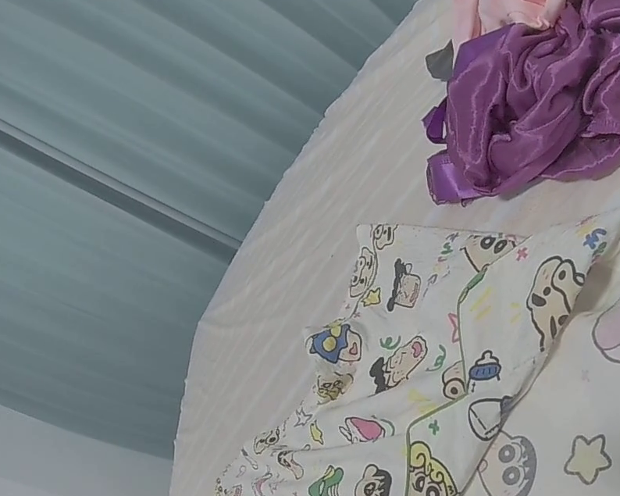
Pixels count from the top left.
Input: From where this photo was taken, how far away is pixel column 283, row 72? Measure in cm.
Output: Approx. 144.0 cm.
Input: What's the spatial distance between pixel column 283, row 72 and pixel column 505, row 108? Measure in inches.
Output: Approx. 51.8 in.
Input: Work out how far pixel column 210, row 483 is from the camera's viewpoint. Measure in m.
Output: Approx. 0.654 m.
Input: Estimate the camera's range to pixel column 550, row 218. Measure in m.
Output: Approx. 0.222 m.
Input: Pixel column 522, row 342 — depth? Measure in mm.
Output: Approx. 183 mm.
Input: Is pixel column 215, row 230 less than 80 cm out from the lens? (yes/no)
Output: No.
